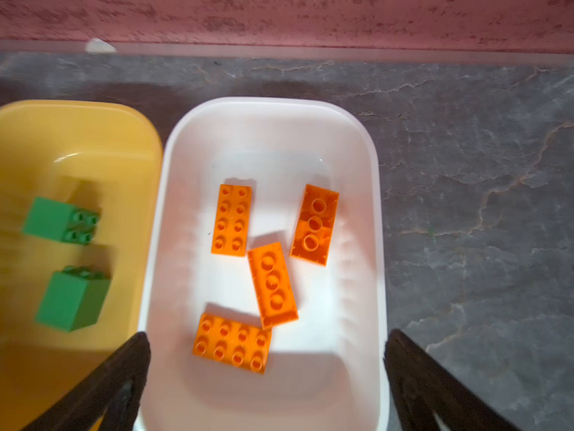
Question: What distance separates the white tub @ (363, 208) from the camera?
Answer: 196 mm

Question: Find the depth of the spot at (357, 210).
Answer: 206 mm

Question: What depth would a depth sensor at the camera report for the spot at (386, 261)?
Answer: 243 mm

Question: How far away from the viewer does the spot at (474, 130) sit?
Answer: 277 mm

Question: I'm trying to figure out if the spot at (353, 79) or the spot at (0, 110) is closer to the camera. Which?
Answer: the spot at (0, 110)

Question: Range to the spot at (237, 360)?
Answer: 201 mm

